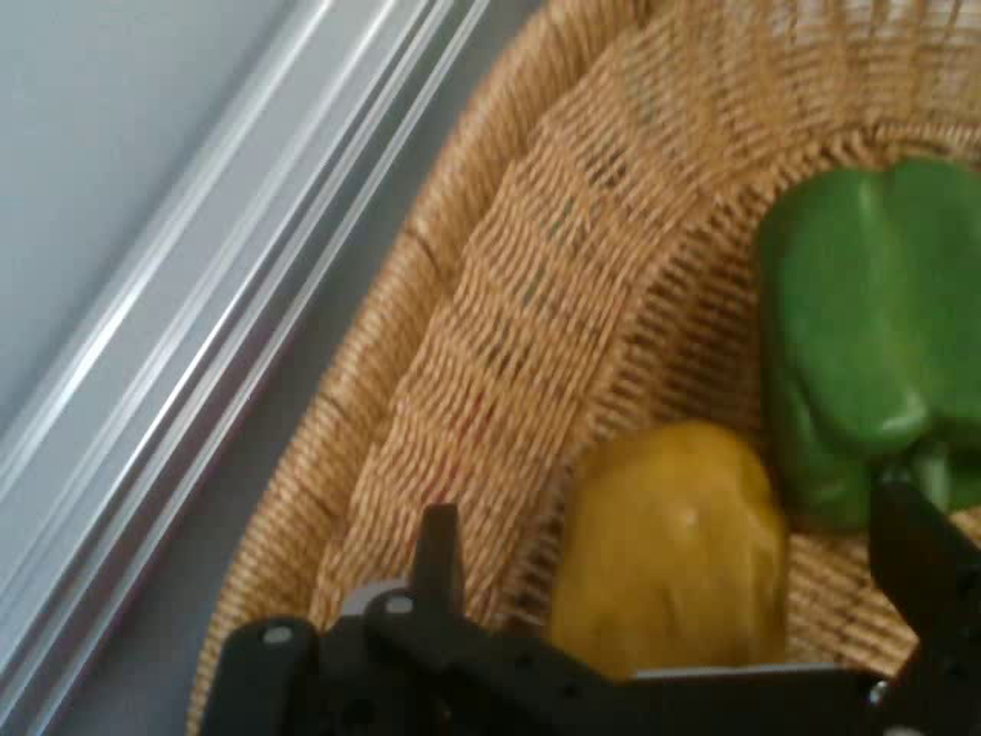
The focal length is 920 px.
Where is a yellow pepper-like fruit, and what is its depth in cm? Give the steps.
Position in the image: (675, 554)
Endpoints: (563, 549), (788, 549)
Span in the image = 788 - 563 = 225 px
Physical span ~ 5.0 cm
Distance from the camera = focal length * physical span / span in the image = 920 * 5.0 / 225 = 20.4 cm
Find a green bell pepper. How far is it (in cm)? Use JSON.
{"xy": [874, 336], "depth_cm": 20.6}
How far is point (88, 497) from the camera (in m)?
0.278
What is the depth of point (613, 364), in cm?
27.2
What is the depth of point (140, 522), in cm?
27.8
